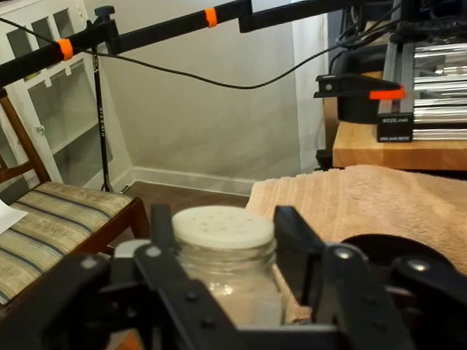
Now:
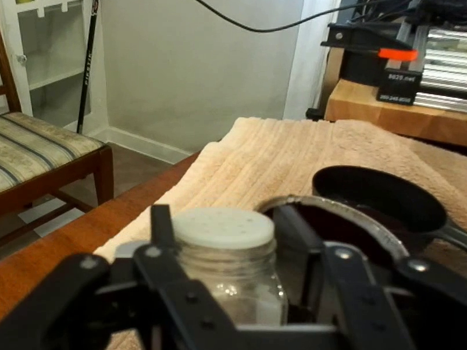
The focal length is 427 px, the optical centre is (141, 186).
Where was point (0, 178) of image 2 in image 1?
[48, 255]
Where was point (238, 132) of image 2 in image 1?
[258, 199]
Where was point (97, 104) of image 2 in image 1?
[117, 150]
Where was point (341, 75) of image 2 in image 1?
[340, 118]
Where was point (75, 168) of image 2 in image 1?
[113, 227]
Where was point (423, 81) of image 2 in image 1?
[416, 119]
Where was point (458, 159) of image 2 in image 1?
[466, 188]
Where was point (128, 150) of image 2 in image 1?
[156, 185]
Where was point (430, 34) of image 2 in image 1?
[416, 54]
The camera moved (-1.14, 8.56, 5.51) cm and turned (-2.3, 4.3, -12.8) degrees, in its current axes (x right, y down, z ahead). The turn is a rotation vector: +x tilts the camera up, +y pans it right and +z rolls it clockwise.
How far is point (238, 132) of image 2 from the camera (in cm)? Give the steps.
Match in image 1: (258, 199)
Lens distortion: small
Corrected for the turn = (258, 199) rotated by (2.3, -4.3, 12.8) degrees = (221, 204)
Shift in y = 204 - 132 = 72 px
Pixels from centre = 204 - 186 = 18 px
Depth = (focal length × move down - pixels from centre × move ahead) / shift = (427 × 8.56 - 18 × 5.51) / 72 = (3655.12 - 99.18) / 72 = 3555.94 / 72 = 49.4 cm
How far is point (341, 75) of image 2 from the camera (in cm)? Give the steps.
Match in image 1: (340, 118)
Lens distortion: small
Corrected for the turn = (340, 118) rotated by (2.3, -4.3, 12.8) degrees = (315, 144)
Shift in y = 144 - 75 = 69 px
Pixels from centre = 144 - 186 = -42 px
Depth = (focal length × move down - pixels from centre × move ahead) / shift = (427 × 8.56 - (-42) × 5.51) / 69 = (3655.12 - (-231.42)) / 69 = 3886.54 / 69 = 56.3 cm
